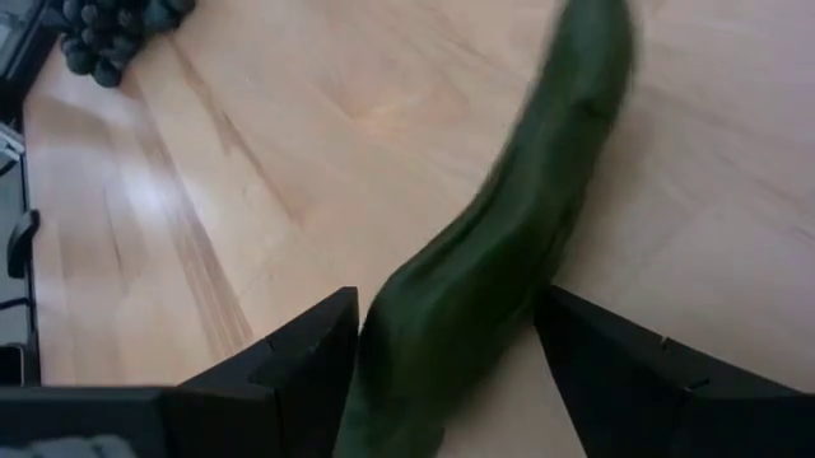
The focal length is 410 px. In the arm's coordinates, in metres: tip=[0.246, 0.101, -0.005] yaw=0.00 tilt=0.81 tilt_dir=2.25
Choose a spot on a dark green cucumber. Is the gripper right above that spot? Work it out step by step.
Dark green cucumber: at (522, 242)
Spot straight below the gripper: (448, 300)
Offset right in the image ≈ 0.021 m
Offset up in the image ≈ 0.013 m
Image right, in the arm's axes = (cos(yaw), sin(yaw)) = (cos(0.00), sin(0.00)) = (1.000, 0.000)
Image up, in the arm's axes = (-sin(yaw), cos(yaw)) = (0.000, 1.000)
Move = offset right × image right + offset up × image up = 0.021 × (1.000, 0.000) + 0.013 × (0.000, 1.000) = (0.021, 0.013) m
Goal = tip + move = (0.246, 0.101) + (0.021, 0.013) = (0.267, 0.114) m
Length of the move = √(0.021² + 0.013²) = 0.025 m
Lined up (within 0.02 m)? 0.025 ≥ 0.02, so no
